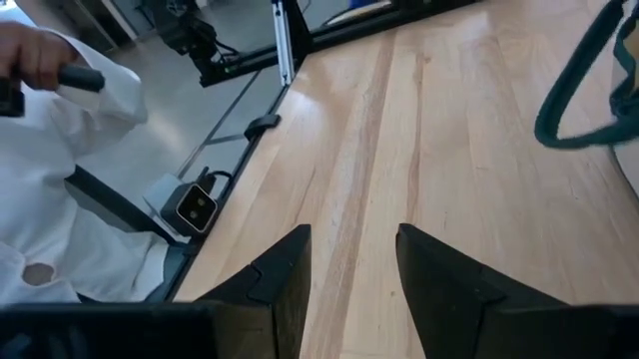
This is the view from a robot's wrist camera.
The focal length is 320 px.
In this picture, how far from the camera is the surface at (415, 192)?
roughly 0.295 metres
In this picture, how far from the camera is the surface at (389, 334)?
roughly 0.218 metres
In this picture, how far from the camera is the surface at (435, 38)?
roughly 0.488 metres
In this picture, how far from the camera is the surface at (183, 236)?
roughly 0.375 metres
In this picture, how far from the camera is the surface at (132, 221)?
roughly 0.428 metres
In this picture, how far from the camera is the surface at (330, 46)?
roughly 0.636 metres
